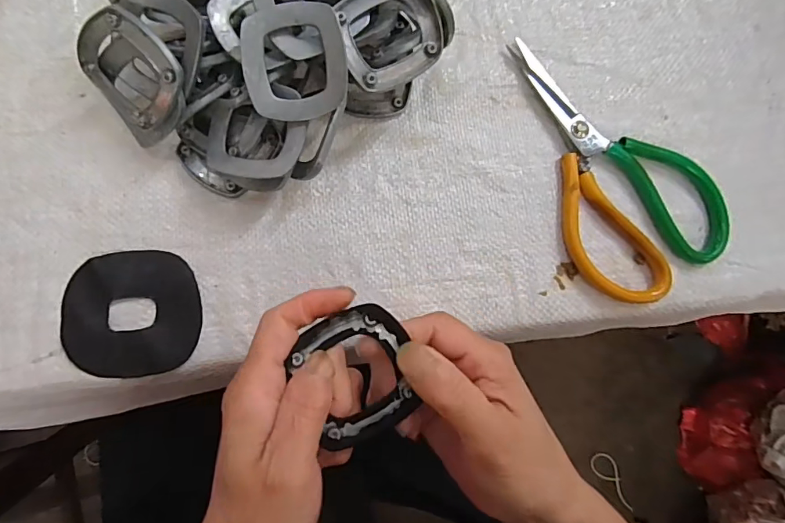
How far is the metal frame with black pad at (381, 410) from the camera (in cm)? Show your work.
Edges: (330, 315), (387, 431)
Real size ≈ 6.1 cm
Size in the image = √((387 − 330)² + (431 − 315)²) = 129 px
Focal length ≈ 460 px
Distance = focal length × real size ÷ size in the image = 460 × 6.1 ÷ 129 = 21.8 cm
